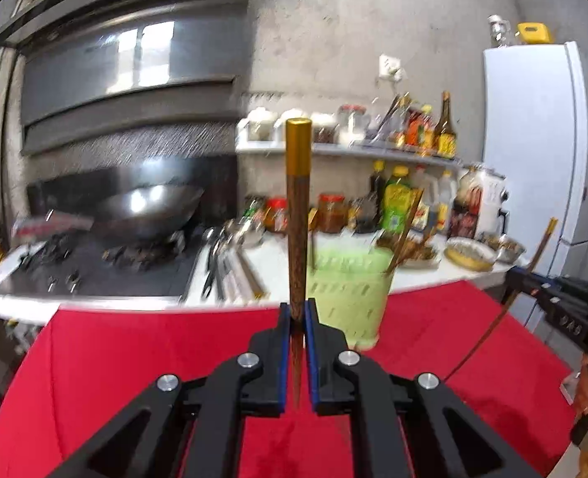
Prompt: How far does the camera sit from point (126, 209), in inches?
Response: Approximately 25.8 in

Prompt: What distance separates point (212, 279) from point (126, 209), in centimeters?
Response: Approximately 38.9 cm

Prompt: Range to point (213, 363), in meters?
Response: Approximately 0.327 m

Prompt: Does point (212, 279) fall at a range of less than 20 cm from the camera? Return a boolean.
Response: False

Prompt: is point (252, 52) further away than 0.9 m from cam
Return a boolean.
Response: False

